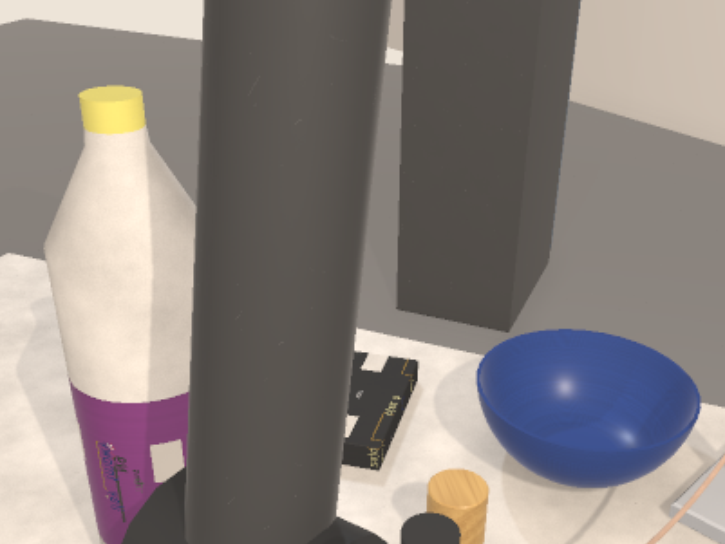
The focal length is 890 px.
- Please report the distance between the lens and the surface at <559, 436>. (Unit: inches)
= 27.8
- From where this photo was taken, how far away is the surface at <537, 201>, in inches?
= 100.4
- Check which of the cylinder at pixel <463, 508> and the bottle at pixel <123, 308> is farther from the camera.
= cylinder
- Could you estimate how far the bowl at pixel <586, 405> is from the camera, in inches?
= 28.8
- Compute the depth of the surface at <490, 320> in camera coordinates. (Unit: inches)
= 99.3
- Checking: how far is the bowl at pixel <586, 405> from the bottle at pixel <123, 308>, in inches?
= 16.5
